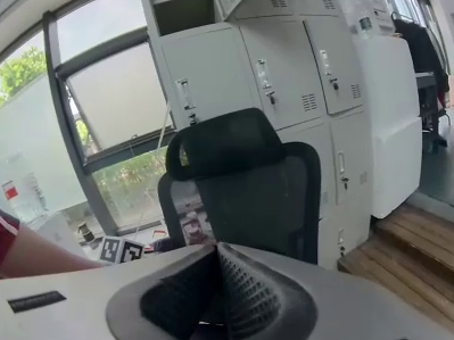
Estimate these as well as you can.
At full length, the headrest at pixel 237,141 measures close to 331 mm.
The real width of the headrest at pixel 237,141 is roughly 179 mm.
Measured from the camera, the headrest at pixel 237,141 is 486 mm away.
